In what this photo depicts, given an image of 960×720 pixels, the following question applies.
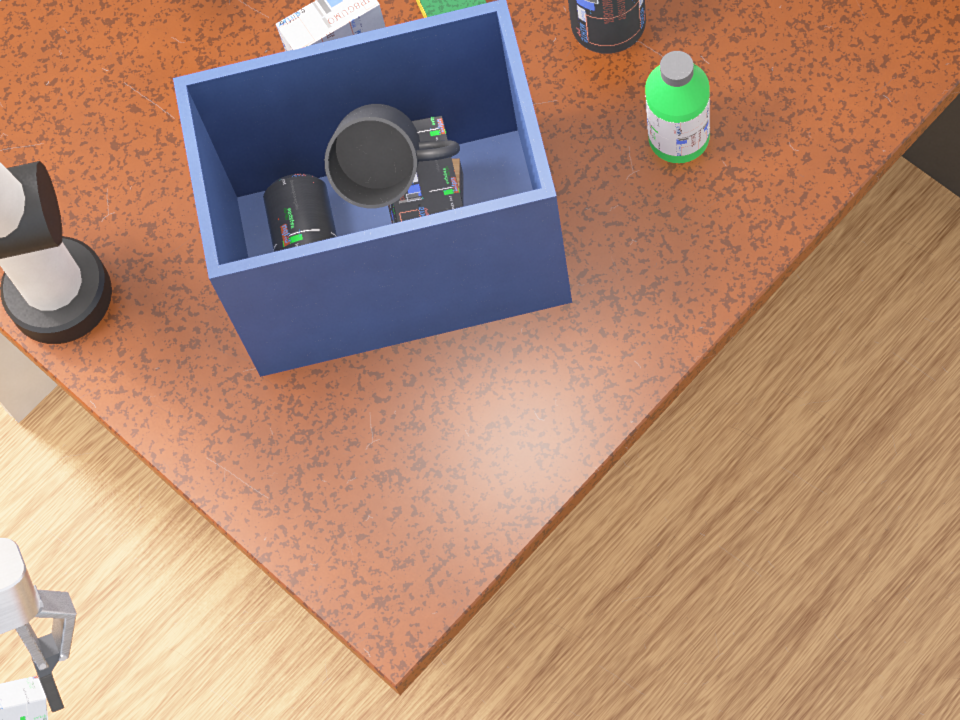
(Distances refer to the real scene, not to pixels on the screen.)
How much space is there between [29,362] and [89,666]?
0.40 meters

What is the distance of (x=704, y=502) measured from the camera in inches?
106.99

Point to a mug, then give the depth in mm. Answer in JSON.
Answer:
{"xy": [378, 155], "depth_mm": 1912}

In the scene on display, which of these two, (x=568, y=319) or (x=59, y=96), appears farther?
(x=59, y=96)

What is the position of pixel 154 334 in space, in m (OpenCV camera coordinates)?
(-0.309, -0.024, 2.016)

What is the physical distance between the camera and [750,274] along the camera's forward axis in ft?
6.49

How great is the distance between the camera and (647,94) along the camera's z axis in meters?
1.95

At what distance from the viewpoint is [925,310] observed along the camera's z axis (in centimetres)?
278.8

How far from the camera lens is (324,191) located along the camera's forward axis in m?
2.01

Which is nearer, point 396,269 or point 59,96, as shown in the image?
point 396,269

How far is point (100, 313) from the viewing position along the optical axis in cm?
201.5

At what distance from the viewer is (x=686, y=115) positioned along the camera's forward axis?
1.95 m

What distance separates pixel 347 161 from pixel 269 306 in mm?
157

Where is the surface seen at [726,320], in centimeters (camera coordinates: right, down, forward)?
(22.8, -3.6, 196.2)

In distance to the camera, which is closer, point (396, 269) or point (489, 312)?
point (396, 269)

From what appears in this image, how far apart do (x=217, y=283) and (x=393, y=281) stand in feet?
0.53

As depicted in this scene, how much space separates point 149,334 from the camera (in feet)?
6.62

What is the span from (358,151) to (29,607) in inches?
24.84
